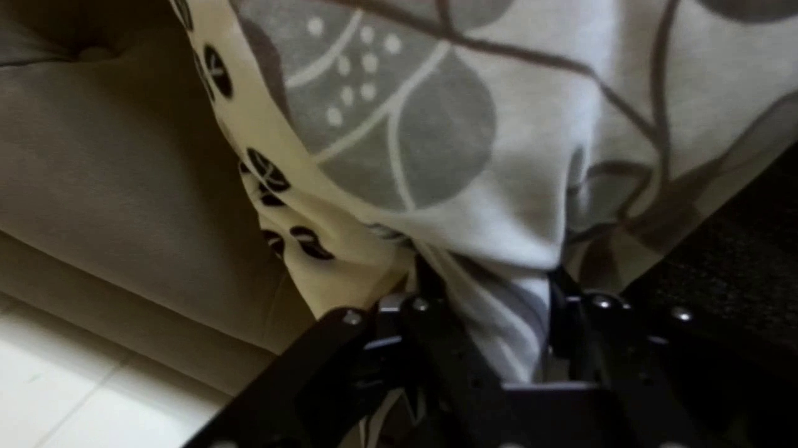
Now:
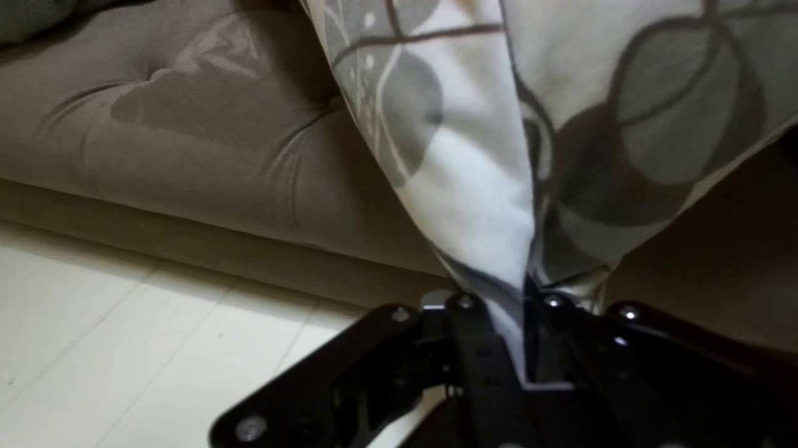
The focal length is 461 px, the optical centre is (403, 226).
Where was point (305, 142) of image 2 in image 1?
[3, 86]
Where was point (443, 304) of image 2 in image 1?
on the gripper
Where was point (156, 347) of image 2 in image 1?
out of view
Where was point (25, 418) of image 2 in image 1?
out of view
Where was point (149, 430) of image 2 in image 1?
out of view
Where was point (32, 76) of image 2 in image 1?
out of view
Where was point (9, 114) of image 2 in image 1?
out of view
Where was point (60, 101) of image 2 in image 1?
out of view
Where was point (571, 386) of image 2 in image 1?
on the gripper
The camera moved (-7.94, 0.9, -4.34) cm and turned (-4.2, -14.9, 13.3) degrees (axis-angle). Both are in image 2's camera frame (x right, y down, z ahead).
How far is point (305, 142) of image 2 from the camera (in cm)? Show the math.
Same point in image 1: (3, 86)
Lens distortion: small
With the camera's turn undone = (3, 86) rotated by (4.2, 14.9, -13.3) degrees = (152, 145)
Disparity in x = 152 - 305 = -153 px
Pixels from centre = 152 - 403 = -251 px
Depth = (focal length · move right - pixels from centre · move ahead) / disparity = (461 · (-7.94) - (-251) · (-4.34)) / (-153) = (-3660.34 - 1089.34) / (-153) = -4749.68 / (-153) = 31.0 cm
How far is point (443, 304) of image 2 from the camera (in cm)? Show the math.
Same point in image 1: it moves with the camera, so can't triangulate
Depth ≈ 13.5 cm
